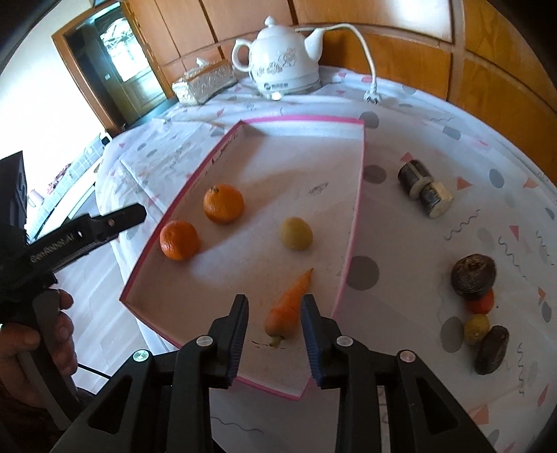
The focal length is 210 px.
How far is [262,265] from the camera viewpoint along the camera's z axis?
0.621ft

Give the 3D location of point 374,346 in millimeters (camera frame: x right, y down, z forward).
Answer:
(76, 79, 136)

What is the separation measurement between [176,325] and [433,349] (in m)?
0.227

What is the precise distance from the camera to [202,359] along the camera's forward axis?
0.067 metres

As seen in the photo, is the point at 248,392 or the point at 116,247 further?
the point at 116,247

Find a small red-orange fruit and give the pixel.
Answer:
(482, 301)

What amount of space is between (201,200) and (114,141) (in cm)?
58.3

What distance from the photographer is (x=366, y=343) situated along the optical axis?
13.9cm

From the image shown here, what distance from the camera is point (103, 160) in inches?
18.35

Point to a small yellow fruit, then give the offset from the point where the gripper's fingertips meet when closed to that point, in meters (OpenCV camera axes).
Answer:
(296,233), offset (0.017, -0.044, 0.045)

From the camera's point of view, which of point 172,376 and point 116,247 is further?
point 116,247

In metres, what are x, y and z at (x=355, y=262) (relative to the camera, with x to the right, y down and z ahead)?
(0.070, 0.017, 0.174)

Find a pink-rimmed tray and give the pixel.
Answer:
(356, 179)

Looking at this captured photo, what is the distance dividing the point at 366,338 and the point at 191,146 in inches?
16.13

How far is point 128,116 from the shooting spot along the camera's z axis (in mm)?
2762

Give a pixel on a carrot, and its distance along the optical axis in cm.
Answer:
(289, 303), 15.1 cm

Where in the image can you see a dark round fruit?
(473, 277)

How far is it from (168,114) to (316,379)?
79.1cm

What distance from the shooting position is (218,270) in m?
0.197

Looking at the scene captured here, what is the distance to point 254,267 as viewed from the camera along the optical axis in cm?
19.0

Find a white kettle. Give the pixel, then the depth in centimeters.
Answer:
[285,59], 31.1 centimeters

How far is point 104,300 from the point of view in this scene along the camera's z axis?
2.964ft

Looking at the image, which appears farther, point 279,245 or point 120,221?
point 279,245
